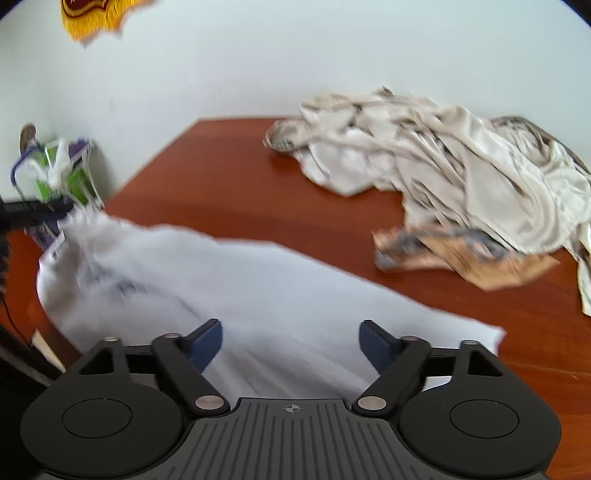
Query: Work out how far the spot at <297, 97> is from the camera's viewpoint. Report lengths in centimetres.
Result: 57.3
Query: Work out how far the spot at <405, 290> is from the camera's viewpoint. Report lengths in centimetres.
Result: 29.2
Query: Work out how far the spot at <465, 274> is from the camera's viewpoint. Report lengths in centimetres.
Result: 28.7
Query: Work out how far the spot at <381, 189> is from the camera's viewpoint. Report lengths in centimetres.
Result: 40.4
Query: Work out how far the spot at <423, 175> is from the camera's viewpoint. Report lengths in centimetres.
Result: 35.4
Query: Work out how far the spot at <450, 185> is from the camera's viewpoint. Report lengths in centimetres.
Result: 33.7
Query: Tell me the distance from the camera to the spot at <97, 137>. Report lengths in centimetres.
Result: 95.3
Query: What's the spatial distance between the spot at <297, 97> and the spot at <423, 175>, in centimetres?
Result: 38.3
